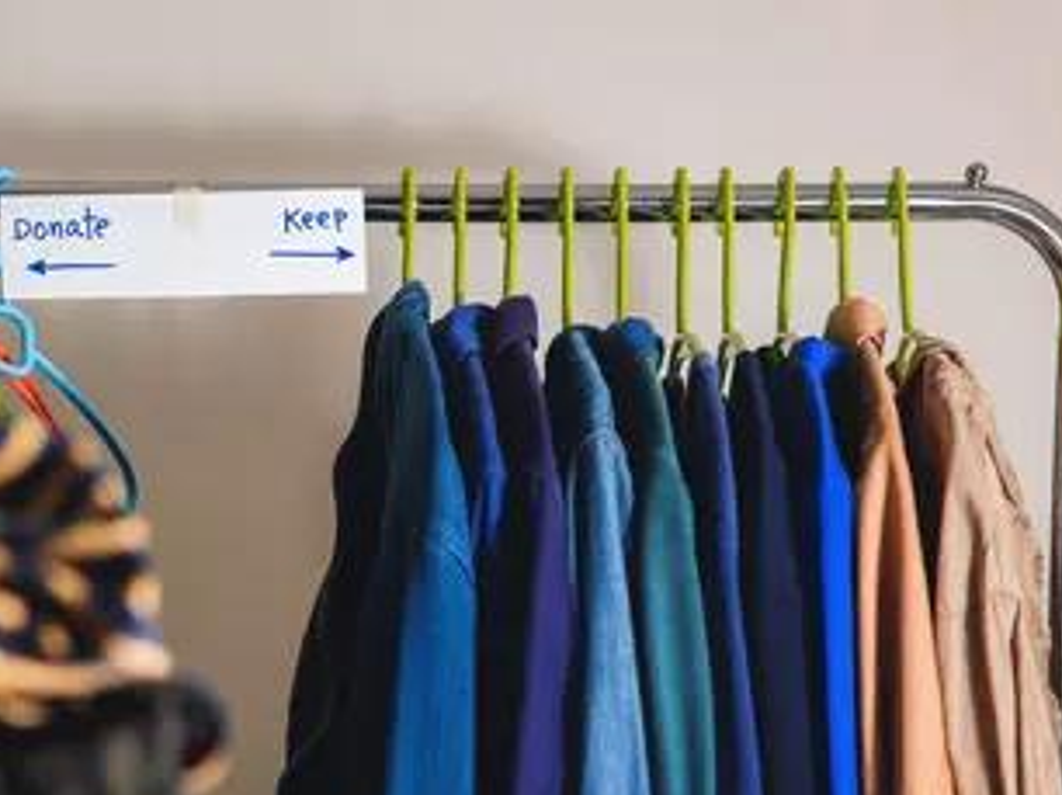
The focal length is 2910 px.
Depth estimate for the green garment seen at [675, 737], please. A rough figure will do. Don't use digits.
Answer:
Two hundred twenty-three centimetres.
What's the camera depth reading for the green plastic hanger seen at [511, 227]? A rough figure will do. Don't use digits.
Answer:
Two hundred forty-eight centimetres.
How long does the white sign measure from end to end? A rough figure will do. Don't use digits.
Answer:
Thirty centimetres.
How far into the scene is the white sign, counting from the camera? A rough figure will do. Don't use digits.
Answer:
Two hundred forty-one centimetres.
